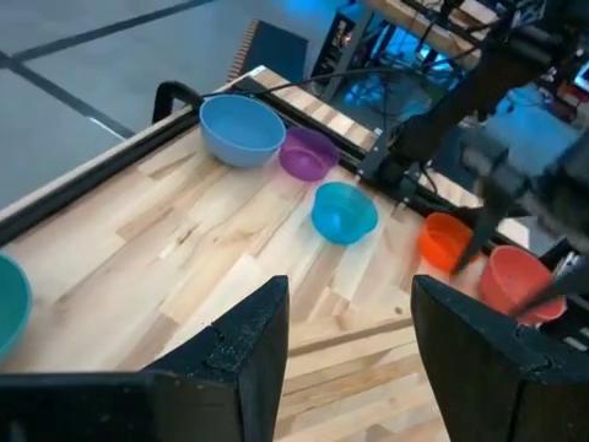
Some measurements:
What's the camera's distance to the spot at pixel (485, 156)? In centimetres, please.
28 centimetres.
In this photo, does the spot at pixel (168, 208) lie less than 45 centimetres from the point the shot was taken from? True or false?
False
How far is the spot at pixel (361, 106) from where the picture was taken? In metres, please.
The depth is 2.87 metres.
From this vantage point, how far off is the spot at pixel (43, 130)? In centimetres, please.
182 centimetres from the camera.
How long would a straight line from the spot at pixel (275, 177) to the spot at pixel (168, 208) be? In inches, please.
9 inches or so.
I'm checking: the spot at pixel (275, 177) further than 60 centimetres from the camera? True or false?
True
